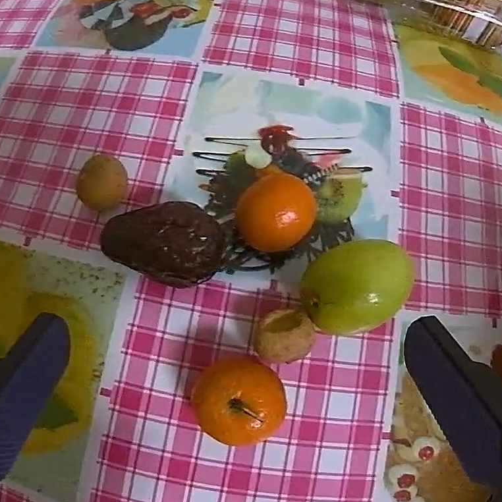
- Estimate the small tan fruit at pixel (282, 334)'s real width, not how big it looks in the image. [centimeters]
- 2.6 cm
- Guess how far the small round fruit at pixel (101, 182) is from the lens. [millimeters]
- 179 mm
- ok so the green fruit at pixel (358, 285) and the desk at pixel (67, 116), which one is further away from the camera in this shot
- the desk
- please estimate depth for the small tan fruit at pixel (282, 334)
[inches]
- 6.0 in
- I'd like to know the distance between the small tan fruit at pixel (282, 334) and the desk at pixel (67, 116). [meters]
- 0.167 m
